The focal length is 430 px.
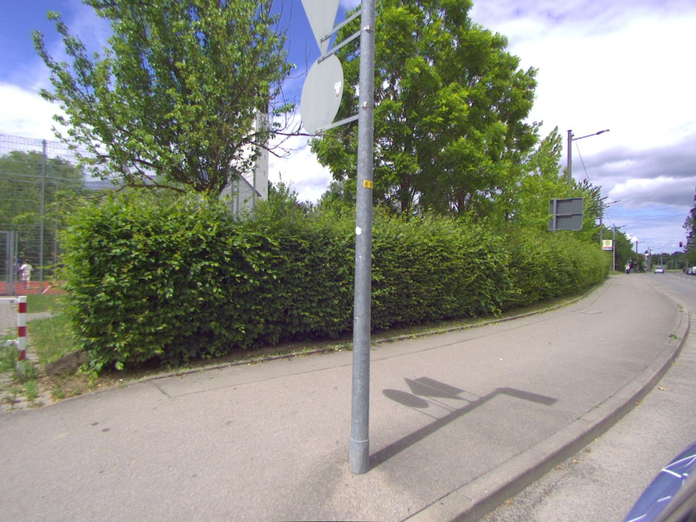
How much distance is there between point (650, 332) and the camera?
8.71 meters

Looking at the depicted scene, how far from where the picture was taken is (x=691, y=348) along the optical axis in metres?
7.91

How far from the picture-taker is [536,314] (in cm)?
1091

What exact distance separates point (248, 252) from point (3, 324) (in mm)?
6156

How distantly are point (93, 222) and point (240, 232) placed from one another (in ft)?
5.43

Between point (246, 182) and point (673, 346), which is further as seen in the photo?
point (246, 182)

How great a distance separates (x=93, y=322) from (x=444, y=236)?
6.28 m

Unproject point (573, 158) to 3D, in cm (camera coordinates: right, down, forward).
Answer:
(1372, -605, 2690)

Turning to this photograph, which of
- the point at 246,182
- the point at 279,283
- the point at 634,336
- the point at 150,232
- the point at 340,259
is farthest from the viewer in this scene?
the point at 246,182

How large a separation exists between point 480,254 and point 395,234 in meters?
3.08

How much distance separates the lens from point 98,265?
454cm

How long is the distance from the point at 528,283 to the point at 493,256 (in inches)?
102

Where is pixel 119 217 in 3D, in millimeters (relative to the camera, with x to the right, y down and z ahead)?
(-2572, -473, 4748)

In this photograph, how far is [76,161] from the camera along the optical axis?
6.79m

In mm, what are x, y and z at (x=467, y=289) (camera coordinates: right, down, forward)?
(2545, 596, 9336)

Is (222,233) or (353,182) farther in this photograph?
(353,182)

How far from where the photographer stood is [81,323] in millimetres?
4527

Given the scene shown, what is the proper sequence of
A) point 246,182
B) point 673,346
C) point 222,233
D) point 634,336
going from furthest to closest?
point 246,182, point 634,336, point 673,346, point 222,233

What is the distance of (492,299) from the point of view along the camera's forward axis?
10192 mm

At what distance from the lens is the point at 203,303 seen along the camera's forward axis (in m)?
5.27

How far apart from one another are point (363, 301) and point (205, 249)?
285 centimetres

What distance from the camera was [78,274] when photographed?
177 inches

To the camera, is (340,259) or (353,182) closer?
(340,259)
